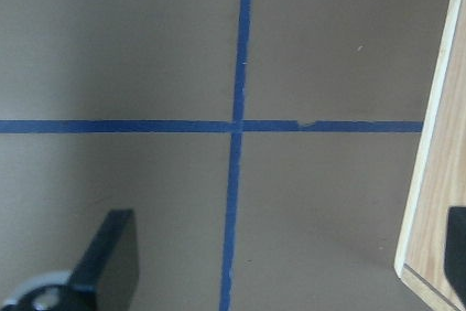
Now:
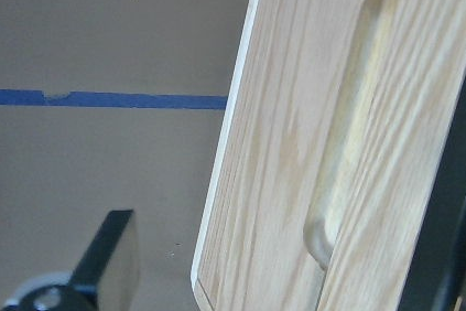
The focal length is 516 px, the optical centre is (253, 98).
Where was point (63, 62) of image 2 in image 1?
[312, 99]
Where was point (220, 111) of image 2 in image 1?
[418, 133]
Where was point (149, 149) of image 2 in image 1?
[367, 163]
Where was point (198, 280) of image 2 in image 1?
[406, 266]
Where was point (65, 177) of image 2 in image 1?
[310, 185]
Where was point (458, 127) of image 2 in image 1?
out of view
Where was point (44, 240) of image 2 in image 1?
[294, 234]
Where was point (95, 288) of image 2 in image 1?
on the gripper
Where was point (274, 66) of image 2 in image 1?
out of view
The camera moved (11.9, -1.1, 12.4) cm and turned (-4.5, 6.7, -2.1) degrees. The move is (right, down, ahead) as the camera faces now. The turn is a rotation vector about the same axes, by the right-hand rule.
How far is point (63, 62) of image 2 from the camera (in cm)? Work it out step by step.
Same point in image 1: (312, 99)
Lens distortion: small
With the camera's turn undone = (312, 99) rotated by (4.5, -6.7, 2.1) degrees = (252, 60)
Shift in x = 252 - 63 = 189 px
Pixels from centre = 252 - 253 = -1 px
Depth = (focal length * move right - pixels from centre * move ahead) / shift = (516 * 11.9 - (-1) * 12.4) / 189 = (6140.4 - (-12.4)) / 189 = 6152.8 / 189 = 32.6 cm
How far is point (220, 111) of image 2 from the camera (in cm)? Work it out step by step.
Same point in image 1: (418, 133)
Lens distortion: small
With the camera's turn undone = (418, 133) rotated by (4.5, -6.7, 2.1) degrees = (353, 97)
Shift in x = 353 - 220 = 133 px
Pixels from centre = 353 - 253 = 100 px
Depth = (focal length * move right - pixels from centre * move ahead) / shift = (516 * 11.9 - 100 * 12.4) / 133 = (6140.4 - 1240) / 133 = 4900.4 / 133 = 36.8 cm
